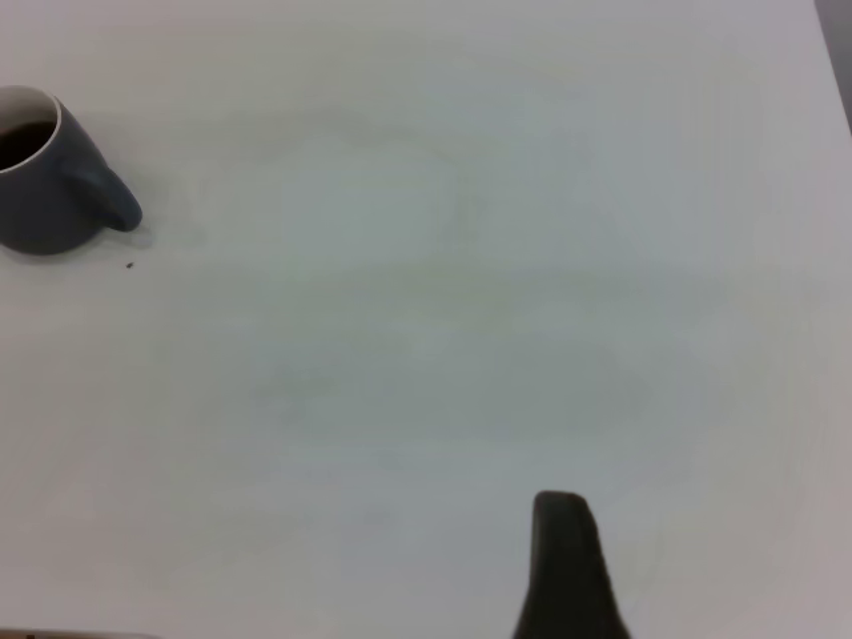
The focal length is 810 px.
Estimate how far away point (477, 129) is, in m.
0.62
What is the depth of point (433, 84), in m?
0.64
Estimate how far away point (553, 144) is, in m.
0.61
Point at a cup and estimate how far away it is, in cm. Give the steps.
Position in the image: (60, 192)
Edges: (71, 115), (71, 249)
Span in pixels = 249 − 115 = 134 px
True span ≈ 9.4 cm
Distance = focal length × true span ÷ span in pixels = 810 × 9.4 ÷ 134 = 56.8 cm
